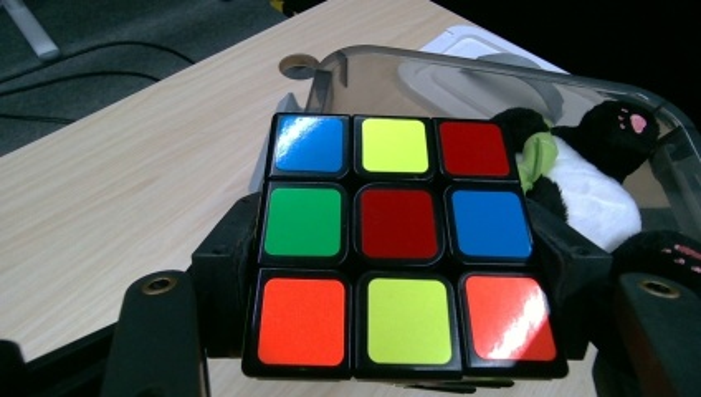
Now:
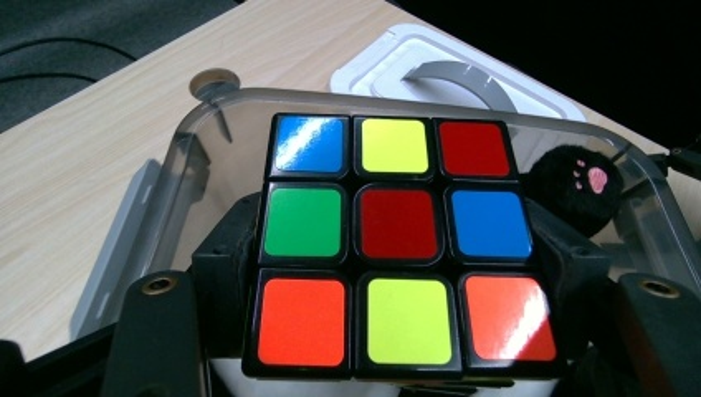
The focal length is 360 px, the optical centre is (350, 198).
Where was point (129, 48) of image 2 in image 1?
[188, 53]
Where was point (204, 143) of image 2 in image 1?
[333, 82]
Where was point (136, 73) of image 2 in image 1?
[235, 54]
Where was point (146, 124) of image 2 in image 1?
[245, 93]
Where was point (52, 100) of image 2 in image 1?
[119, 94]
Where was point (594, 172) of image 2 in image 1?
[635, 117]
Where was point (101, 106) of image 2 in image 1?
[209, 78]
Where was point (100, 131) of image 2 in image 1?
[209, 96]
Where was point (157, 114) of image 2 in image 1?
[254, 86]
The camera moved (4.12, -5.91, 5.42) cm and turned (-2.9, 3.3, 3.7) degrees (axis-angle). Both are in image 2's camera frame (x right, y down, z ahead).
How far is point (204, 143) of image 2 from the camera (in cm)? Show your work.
Same point in image 1: (333, 82)
Lens distortion: small
With the camera's turn undone = (333, 82) rotated by (2.9, -3.3, -3.7) degrees = (303, 63)
Shift in x = 303 - 204 = 99 px
Pixels from centre = 303 - 350 = -47 px
Depth = (focal length × move right - pixels from centre × move ahead) / shift = (360 × 4.12 - (-47) × 5.42) / 99 = (1483.2 - (-254.74)) / 99 = 1737.94 / 99 = 17.6 cm
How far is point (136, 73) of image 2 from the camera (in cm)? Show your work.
Same point in image 1: (235, 54)
Lens distortion: small
With the camera's turn undone = (235, 54) rotated by (2.9, -3.3, -3.7) degrees = (199, 38)
Shift in x = 199 - 136 = 63 px
Pixels from centre = 199 - 350 = -151 px
Depth = (focal length × move right - pixels from centre × move ahead) / shift = (360 × 4.12 - (-151) × 5.42) / 63 = (1483.2 - (-818.42)) / 63 = 2301.62 / 63 = 36.5 cm
